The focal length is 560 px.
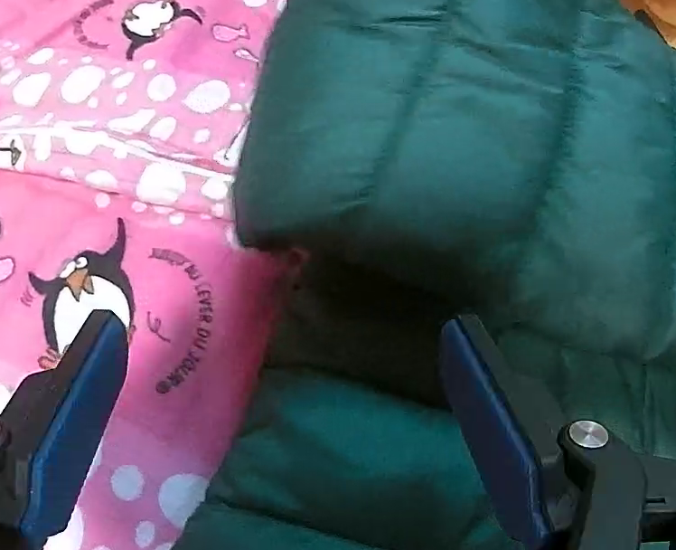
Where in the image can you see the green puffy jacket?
[515, 140]

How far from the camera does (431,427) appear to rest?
15.7cm

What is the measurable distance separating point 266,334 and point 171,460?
5.2 cm

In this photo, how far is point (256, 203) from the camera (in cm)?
14.8

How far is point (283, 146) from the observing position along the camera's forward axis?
147 millimetres

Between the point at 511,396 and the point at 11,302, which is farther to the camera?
the point at 11,302

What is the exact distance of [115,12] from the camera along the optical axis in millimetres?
266

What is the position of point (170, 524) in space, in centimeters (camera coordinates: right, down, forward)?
(-4.5, 7.3, 14.4)

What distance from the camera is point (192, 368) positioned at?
0.169m

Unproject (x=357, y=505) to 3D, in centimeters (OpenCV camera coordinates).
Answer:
(0.6, 6.2, 14.1)

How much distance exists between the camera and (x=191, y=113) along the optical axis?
22.0 centimetres

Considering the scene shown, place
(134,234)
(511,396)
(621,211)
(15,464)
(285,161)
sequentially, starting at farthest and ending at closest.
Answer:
(134,234)
(621,211)
(285,161)
(511,396)
(15,464)

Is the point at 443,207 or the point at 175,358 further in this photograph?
the point at 175,358

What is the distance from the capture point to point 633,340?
173mm

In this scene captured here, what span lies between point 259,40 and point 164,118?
0.279 ft

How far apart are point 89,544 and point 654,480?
0.453 feet

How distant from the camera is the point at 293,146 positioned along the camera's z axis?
146mm

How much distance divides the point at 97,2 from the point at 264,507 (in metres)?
0.274
